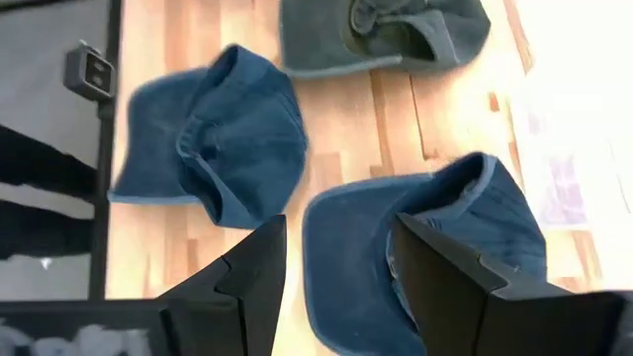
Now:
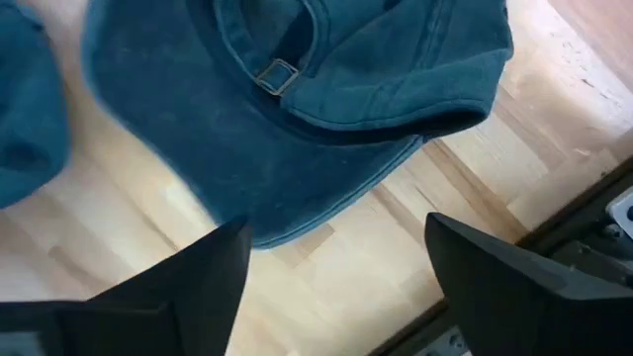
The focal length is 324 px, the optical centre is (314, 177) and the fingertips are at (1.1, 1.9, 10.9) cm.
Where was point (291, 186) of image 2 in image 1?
[369, 330]
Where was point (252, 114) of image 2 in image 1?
[372, 273]
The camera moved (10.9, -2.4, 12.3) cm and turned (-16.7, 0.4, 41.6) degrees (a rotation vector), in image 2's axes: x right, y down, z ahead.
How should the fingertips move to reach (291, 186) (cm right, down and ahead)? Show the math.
In image 1: (369, 330)
Lens distortion: small
With the camera's turn undone = (369, 330) rotated by (16.7, -0.4, -41.6) degrees = (414, 166)
Shift in x = 414 − 291 = 123 px
Pixels from centre = 414 − 314 = 100 px
Depth = (focal length × move right − pixels from centre × move ahead) ÷ shift = (324 × 10.9 − 100 × 12.3) ÷ 123 = (3531.6 − 1230) ÷ 123 = 2301.6 ÷ 123 = 18.7 cm
Right of the camera = (x − centre x) × depth ÷ focal length = (291 − 314) × 18.7 ÷ 324 = -1.3 cm
Down from the camera = (y − centre y) × depth ÷ focal length = (186 − 177) × 18.7 ÷ 324 = 0.5 cm
Offset = (right, down, depth) − fingertips = (-1.3, 0.5, 18.7) − (1.1, 1.9, 10.9) = (-2.4, -1.4, 7.8) cm
Between the fingers? no
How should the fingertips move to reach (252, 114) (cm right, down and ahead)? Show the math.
In image 1: (372, 273)
Lens distortion: small
With the camera's turn undone = (372, 273) rotated by (16.7, -0.4, -41.6) degrees = (384, 124)
Shift in x = 384 − 252 = 132 px
Pixels from centre = 384 − 314 = 70 px
Depth = (focal length × move right − pixels from centre × move ahead) ÷ shift = (324 × 10.9 − 70 × 12.3) ÷ 132 = (3531.6 − 861) ÷ 132 = 2670.6 ÷ 132 = 20.2 cm
Right of the camera = (x − centre x) × depth ÷ focal length = (252 − 314) × 20.2 ÷ 324 = -3.9 cm
Down from the camera = (y − centre y) × depth ÷ focal length = (114 − 177) × 20.2 ÷ 324 = -3.9 cm
Offset = (right, down, depth) − fingertips = (-3.9, -3.9, 20.2) − (1.1, 1.9, 10.9) = (-5.0, -5.8, 9.3) cm
Between the fingers? no
